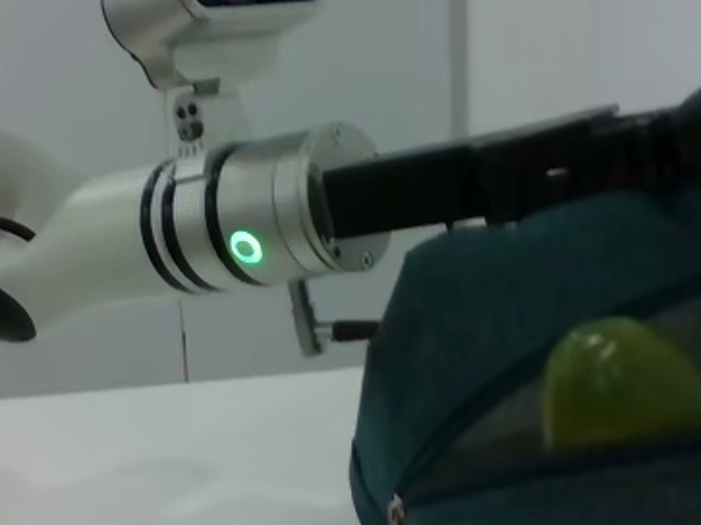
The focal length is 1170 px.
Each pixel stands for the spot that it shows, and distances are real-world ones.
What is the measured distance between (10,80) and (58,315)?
950 mm

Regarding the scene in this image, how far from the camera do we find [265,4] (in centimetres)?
44.3

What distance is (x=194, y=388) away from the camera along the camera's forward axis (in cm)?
78.6

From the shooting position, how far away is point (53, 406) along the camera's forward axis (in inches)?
29.66

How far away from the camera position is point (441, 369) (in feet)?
1.03

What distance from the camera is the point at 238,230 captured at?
16.50 inches

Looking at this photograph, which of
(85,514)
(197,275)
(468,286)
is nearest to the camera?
(468,286)

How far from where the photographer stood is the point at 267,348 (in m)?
1.46

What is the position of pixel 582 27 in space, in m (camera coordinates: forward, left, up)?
(1.056, -0.205, 0.208)

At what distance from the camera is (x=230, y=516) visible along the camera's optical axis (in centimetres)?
59.1

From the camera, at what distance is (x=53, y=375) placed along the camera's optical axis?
4.742 ft

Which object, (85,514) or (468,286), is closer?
(468,286)

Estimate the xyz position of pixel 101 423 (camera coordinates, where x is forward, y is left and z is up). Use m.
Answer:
(0.722, 0.155, -0.101)

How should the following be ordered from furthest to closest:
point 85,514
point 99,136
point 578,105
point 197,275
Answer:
point 99,136 → point 578,105 → point 85,514 → point 197,275

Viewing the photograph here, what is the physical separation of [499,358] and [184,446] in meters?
0.41

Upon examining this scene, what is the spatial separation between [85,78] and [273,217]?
1025 mm

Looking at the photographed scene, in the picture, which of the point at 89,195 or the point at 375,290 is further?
the point at 375,290

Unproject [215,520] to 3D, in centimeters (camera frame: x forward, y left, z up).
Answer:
(58.5, 6.8, -13.0)

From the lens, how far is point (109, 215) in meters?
0.46

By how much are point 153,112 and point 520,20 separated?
0.45 m

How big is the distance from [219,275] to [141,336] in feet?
3.40

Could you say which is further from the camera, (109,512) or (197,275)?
(109,512)
